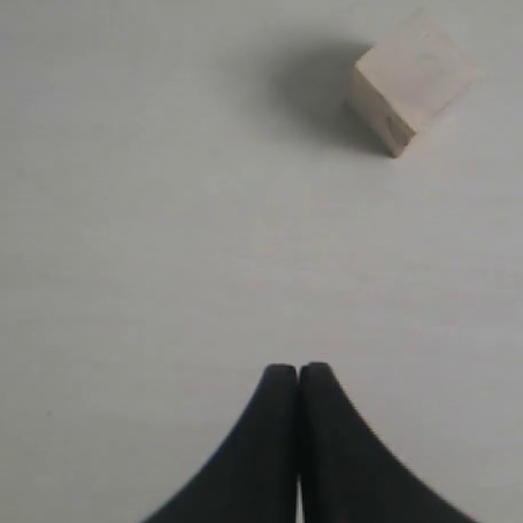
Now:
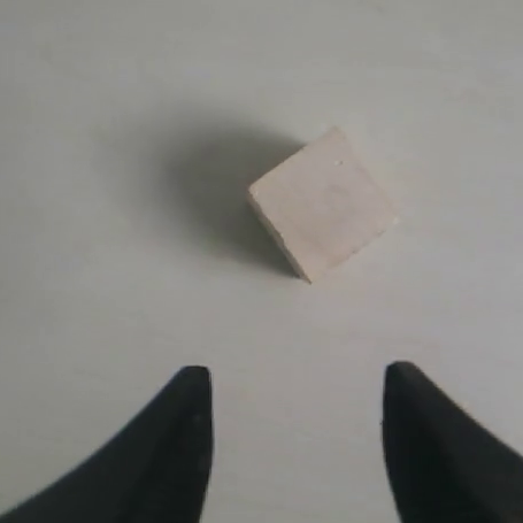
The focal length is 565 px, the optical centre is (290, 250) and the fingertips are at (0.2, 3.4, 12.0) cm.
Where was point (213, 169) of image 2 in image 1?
[312, 77]
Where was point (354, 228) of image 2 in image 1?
[445, 84]
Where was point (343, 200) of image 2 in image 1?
[433, 64]
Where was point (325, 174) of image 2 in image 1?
[416, 45]
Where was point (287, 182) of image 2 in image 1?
[386, 53]
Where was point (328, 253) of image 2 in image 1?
[424, 106]
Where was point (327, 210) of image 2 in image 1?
[420, 74]
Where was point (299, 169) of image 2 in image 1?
[394, 43]
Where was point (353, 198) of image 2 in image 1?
[441, 62]
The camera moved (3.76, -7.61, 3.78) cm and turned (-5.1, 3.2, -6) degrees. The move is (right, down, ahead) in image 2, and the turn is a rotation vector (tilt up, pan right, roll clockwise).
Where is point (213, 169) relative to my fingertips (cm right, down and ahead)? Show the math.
In image 1: (312, 77)
Lens distortion: small
Without the rotation = (312, 77) rotated by (5.1, -3.2, 6) degrees = (302, 22)
Shift in y = 22 - 169 = -147 px
Pixels from centre = 22 - 250 = -228 px
Depth = (focal length * move down - pixels from centre * move ahead) / shift = (565 * (-7.61) - (-228) * 3.78) / (-147) = (-4299.65 - (-861.84)) / (-147) = -3437.81 / (-147) = 23.4 cm
Right of the camera = (x - centre x) * depth / focal length = (213 - 290) * 23.4 / 565 = -3.2 cm
Down from the camera = (y - centre y) * depth / focal length = (169 - 250) * 23.4 / 565 = -3.4 cm
Offset = (right, down, depth) - fingertips = (-3.2, -3.4, 23.4) - (0.2, 3.4, 12.0) = (-3.4, -6.8, 11.4) cm
Would closing now pinch that exact spot? no
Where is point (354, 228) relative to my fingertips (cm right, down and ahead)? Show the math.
In image 1: (445, 84)
Lens distortion: small
Without the rotation = (445, 84) rotated by (5.1, -3.2, 6) degrees = (435, 47)
Shift in y = 47 - 228 = -181 px
Pixels from centre = 47 - 250 = -203 px
Depth = (focal length * move down - pixels from centre * move ahead) / shift = (565 * (-7.61) - (-203) * 3.78) / (-181) = (-4299.65 - (-767.34)) / (-181) = -3532.31 / (-181) = 19.5 cm
Right of the camera = (x - centre x) * depth / focal length = (354 - 290) * 19.5 / 565 = 2.2 cm
Down from the camera = (y - centre y) * depth / focal length = (228 - 250) * 19.5 / 565 = -0.8 cm
Offset = (right, down, depth) - fingertips = (2.2, -0.8, 19.5) - (0.2, 3.4, 12.0) = (2.0, -4.2, 7.5) cm
Would closing now pinch that exact spot? no
